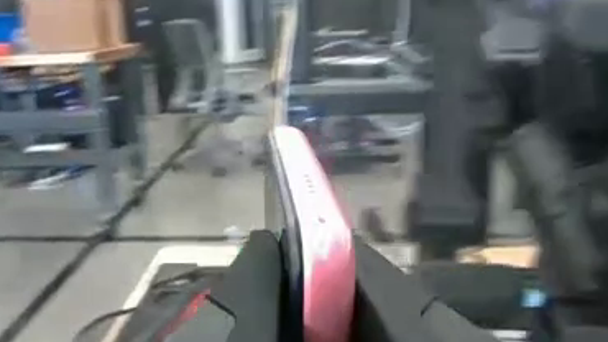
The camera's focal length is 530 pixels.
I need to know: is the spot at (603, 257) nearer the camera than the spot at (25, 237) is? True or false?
True
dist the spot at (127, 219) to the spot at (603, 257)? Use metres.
3.75
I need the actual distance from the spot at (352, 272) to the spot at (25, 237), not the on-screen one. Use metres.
3.89
